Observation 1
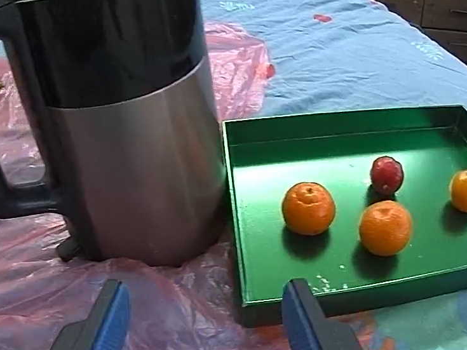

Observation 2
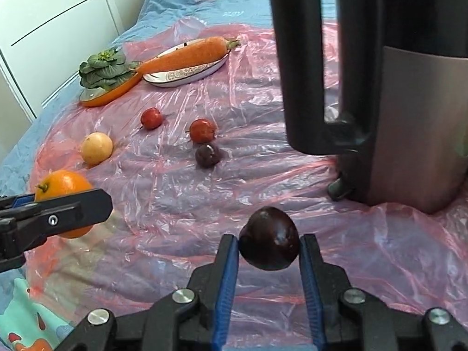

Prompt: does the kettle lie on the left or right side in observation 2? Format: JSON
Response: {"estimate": "right"}

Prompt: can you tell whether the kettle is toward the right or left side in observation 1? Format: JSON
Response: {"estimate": "left"}

